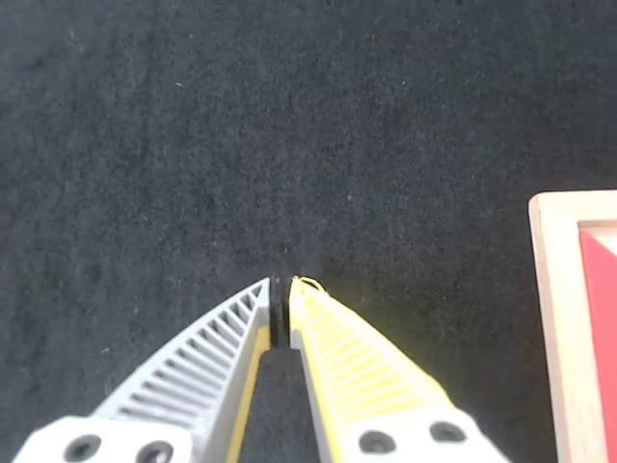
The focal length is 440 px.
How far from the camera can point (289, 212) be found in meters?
0.16

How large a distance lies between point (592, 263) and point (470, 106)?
6.7 cm

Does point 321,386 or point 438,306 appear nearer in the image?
point 321,386

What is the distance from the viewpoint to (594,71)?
159 millimetres

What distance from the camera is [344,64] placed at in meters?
0.17

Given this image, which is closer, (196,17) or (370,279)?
(370,279)

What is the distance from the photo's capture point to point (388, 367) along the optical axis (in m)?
0.09

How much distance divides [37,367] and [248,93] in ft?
0.42

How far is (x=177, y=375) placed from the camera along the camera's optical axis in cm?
9.0

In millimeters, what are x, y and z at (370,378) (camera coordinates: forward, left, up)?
(91, -15, -31)

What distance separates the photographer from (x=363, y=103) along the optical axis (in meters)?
0.17

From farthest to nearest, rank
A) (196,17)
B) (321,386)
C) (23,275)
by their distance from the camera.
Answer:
(196,17), (23,275), (321,386)

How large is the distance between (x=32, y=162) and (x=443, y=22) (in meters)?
0.17

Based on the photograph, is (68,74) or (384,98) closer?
(384,98)

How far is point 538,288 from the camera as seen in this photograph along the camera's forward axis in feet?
0.46

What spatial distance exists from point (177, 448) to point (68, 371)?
0.10m

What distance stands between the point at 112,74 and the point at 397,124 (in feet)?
0.39

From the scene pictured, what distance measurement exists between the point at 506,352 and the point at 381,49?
11.8cm

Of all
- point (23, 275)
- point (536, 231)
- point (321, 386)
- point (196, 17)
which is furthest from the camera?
point (196, 17)

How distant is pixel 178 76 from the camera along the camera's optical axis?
0.18m

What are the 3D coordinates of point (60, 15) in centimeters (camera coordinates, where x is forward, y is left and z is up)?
(19.9, 10.8, 9.5)

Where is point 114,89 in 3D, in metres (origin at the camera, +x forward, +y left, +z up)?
(0.183, 0.077, 0.057)

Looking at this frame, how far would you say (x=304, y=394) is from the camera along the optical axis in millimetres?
141
